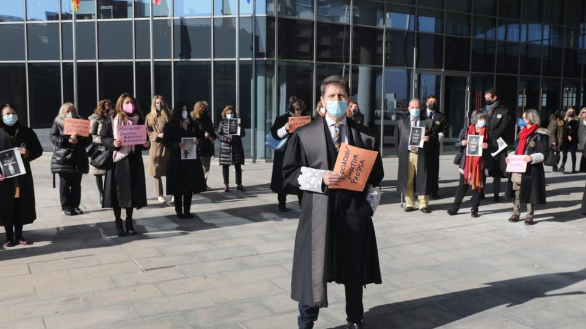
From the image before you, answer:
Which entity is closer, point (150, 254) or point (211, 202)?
point (150, 254)

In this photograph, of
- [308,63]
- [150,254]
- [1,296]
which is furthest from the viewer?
[308,63]

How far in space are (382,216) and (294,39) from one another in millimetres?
9098

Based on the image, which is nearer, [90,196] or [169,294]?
[169,294]

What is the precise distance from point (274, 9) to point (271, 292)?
1244 centimetres

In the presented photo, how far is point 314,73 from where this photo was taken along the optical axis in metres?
16.9

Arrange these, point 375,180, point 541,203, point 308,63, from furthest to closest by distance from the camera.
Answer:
point 308,63 → point 541,203 → point 375,180

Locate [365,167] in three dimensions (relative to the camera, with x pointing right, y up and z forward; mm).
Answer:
(501, -21, 3785)

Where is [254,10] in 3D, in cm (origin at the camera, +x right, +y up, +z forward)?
(-112, 454, 1616)

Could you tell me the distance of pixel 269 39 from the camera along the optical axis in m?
16.2

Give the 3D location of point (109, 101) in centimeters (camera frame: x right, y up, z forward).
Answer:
(-318, 110, 965)

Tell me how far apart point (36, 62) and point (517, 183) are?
15.6 m

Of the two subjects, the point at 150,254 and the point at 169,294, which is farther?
the point at 150,254

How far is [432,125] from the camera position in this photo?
922 centimetres

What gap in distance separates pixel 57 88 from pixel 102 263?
44.1 ft

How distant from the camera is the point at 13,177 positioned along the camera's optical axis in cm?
662

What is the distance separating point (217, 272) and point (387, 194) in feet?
19.9

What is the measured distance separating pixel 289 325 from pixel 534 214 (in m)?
6.18

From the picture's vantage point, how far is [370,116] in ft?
58.7

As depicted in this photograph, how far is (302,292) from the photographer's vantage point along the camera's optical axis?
3.86m

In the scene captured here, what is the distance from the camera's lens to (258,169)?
14967 mm

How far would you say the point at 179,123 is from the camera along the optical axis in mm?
8683

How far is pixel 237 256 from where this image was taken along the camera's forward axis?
6.44 metres
